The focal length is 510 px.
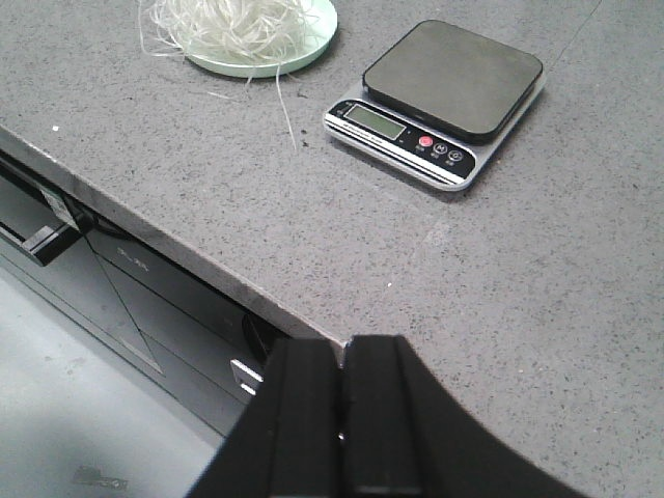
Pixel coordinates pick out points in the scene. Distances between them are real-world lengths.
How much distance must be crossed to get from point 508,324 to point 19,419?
1.163 metres

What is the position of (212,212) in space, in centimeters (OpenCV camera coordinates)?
(-9.6, -2.0, 41.9)

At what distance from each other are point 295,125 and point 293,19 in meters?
0.108

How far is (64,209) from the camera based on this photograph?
594 mm

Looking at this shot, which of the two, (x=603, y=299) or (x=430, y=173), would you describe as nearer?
(x=603, y=299)

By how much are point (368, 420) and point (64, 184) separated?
0.461m

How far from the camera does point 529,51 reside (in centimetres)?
57.9

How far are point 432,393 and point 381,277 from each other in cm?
29.8

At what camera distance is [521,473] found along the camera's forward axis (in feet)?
0.227

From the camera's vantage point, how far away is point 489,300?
377mm

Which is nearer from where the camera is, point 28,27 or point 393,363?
point 393,363

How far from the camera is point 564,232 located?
0.419 m

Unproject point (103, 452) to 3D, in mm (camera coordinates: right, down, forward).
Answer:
(-477, 457, 1091)

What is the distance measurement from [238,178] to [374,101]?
14.7cm

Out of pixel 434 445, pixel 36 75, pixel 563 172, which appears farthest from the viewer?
pixel 36 75

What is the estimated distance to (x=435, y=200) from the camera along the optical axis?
435mm

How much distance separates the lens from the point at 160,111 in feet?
1.620

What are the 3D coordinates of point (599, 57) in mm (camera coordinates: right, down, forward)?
(301, -200, 575)

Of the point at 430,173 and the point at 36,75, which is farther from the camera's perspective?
the point at 36,75

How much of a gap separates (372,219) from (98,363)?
102.8 cm

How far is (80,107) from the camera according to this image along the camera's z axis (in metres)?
0.493

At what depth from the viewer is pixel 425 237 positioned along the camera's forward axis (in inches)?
16.16

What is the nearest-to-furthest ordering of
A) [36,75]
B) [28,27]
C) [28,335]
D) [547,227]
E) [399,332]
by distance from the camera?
[399,332] → [547,227] → [36,75] → [28,27] → [28,335]
